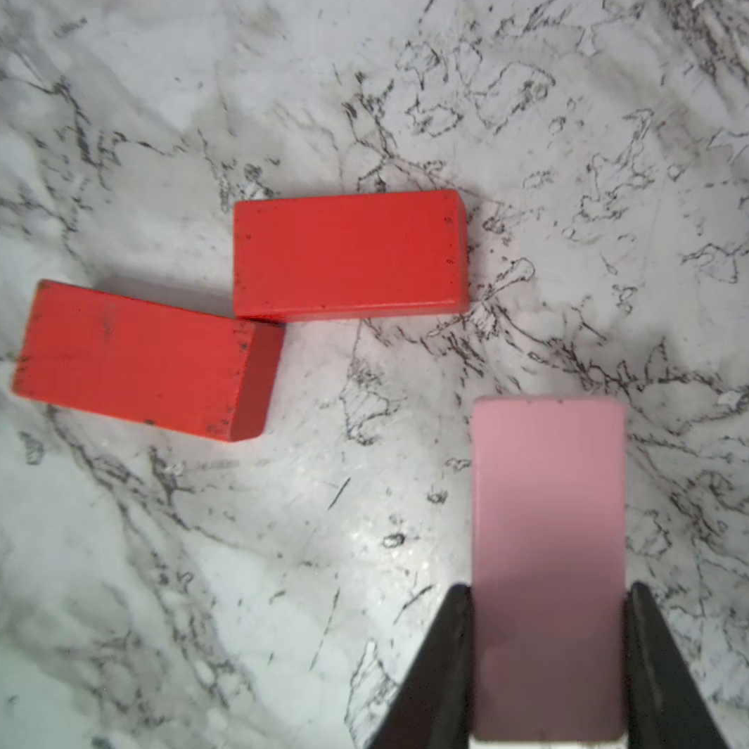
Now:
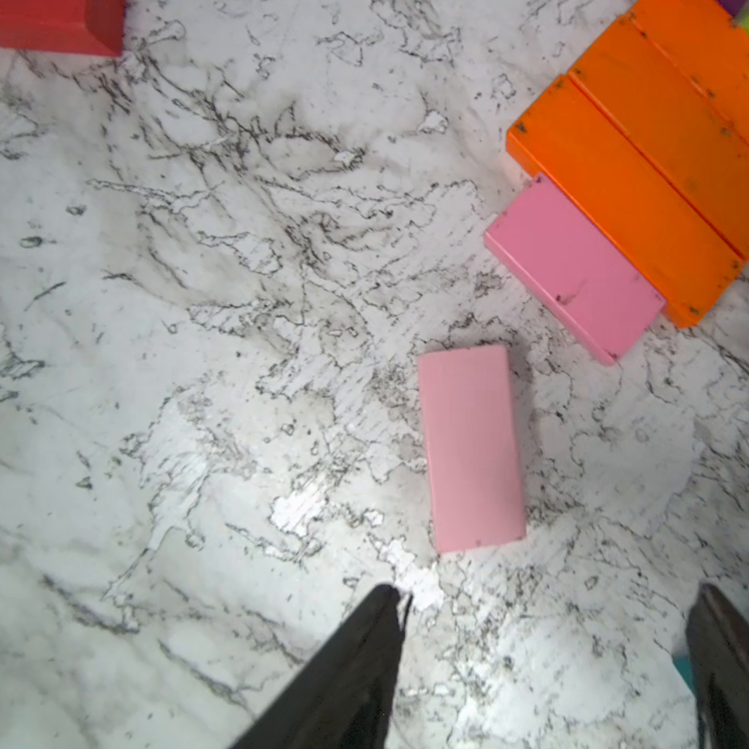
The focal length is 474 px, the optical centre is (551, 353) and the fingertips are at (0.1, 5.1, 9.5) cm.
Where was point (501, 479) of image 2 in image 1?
out of view
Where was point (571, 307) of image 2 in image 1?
out of view
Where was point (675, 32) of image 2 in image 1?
out of view
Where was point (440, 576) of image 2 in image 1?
out of view
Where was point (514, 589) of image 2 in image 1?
out of view
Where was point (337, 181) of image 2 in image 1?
[725, 429]
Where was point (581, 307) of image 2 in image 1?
out of view
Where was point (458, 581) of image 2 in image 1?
out of view
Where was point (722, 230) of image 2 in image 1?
out of view
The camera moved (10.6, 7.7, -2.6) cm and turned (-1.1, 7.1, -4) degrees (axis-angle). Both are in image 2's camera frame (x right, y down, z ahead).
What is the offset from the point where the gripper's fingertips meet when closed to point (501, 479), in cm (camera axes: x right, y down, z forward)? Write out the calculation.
Match in image 1: out of view, so can't triangulate
Estimated depth ≈ 15.4 cm
Right of the camera ≈ -1.6 cm
Down from the camera ≈ 3.8 cm
From the fingertips = (right, down, depth) − fingertips = (-1.6, 3.8, 15.4) − (0.1, 5.1, 9.5) = (-1.7, -1.3, 5.9) cm
Between the fingers? no
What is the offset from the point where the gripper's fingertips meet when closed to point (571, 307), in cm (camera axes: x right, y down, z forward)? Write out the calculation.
Match in image 1: out of view, so can't triangulate
Estimated depth ≈ 15.8 cm
Right of the camera = (x − centre x) × depth ÷ focal length = (571 − 551) × 15.8 ÷ 474 = 0.7 cm
Down from the camera = (y − centre y) × depth ÷ focal length = (307 − 353) × 15.8 ÷ 474 = -1.5 cm
From the fingertips = (right, down, depth) − fingertips = (0.7, -1.5, 15.8) − (0.1, 5.1, 9.5) = (0.6, -6.6, 6.3) cm
Between the fingers? no
